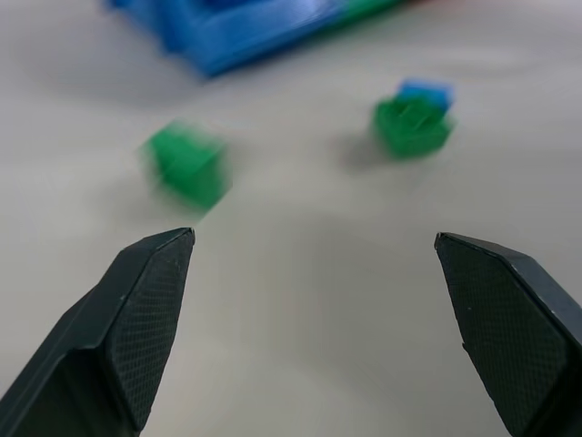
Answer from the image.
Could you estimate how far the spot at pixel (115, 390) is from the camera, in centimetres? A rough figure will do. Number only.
6

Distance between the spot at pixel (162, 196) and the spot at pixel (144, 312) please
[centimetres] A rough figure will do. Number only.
12

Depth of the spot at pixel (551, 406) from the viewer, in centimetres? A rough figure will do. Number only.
6

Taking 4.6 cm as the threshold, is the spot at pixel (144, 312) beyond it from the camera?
yep

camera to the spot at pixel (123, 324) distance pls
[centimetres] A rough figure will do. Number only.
6

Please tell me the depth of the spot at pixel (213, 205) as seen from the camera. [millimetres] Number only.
180

